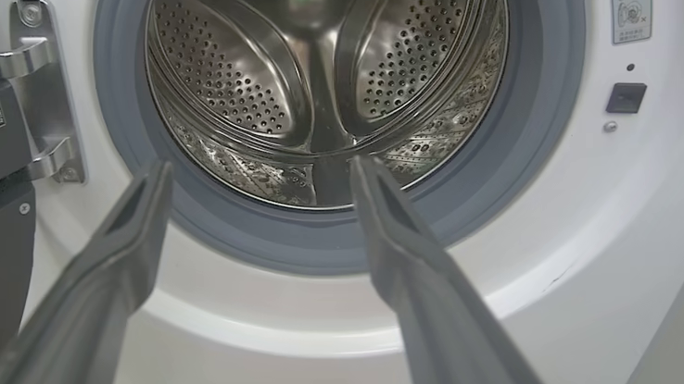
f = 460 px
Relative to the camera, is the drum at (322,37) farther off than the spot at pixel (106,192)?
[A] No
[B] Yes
B
